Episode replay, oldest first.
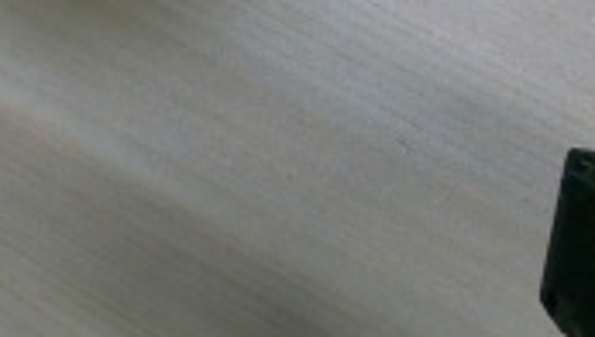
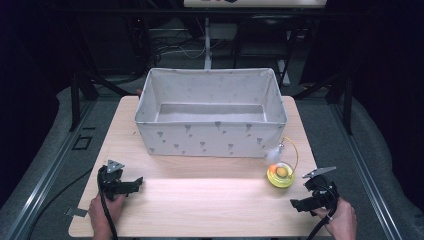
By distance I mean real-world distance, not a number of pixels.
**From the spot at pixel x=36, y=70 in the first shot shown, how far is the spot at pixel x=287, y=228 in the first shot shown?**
approx. 5.4 centimetres

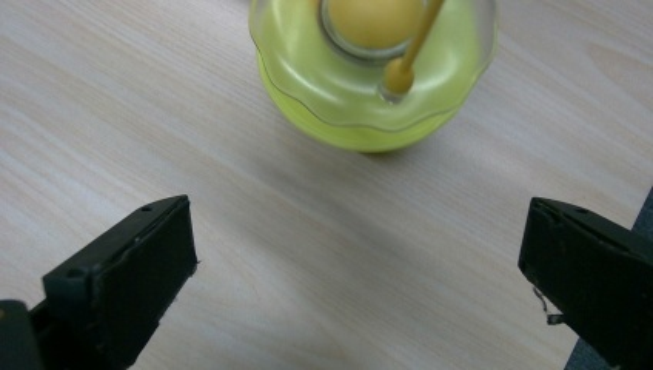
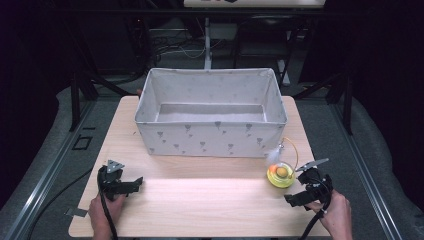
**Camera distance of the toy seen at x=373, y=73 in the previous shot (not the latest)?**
approx. 11.6 centimetres

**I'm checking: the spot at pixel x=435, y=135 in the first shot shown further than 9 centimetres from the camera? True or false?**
true

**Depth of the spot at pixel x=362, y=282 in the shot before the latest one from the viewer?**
approx. 15.6 centimetres

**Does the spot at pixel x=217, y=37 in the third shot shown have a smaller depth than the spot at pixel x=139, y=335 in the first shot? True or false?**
false

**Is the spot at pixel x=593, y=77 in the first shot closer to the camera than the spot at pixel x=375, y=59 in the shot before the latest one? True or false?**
false

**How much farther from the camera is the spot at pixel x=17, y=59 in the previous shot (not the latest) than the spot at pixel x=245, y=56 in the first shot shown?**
2.8 centimetres

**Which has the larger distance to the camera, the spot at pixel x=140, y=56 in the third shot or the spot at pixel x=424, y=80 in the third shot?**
the spot at pixel x=140, y=56 in the third shot

